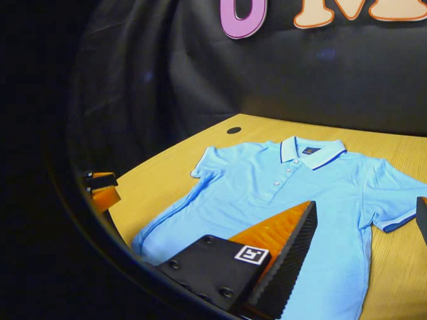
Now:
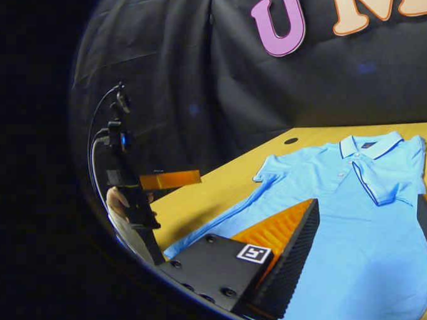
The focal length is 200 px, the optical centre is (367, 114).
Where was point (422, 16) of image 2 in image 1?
[392, 22]
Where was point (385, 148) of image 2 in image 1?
[326, 158]
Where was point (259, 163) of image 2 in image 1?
[198, 154]
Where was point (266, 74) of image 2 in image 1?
[218, 54]
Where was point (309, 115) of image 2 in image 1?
[256, 104]
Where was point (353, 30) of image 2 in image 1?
[315, 25]
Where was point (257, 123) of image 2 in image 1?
[205, 104]
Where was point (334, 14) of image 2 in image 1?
[299, 3]
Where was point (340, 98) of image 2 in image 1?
[287, 93]
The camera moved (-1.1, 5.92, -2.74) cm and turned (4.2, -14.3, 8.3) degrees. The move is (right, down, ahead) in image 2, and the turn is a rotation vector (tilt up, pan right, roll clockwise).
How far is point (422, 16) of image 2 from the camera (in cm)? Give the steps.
In image 1: (392, 22)
Lens distortion: too large to triangulate
Depth by eye: about 46.6 cm
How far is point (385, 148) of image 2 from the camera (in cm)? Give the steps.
In image 1: (326, 158)
Lens distortion: too large to triangulate
Depth by eye: about 46.8 cm
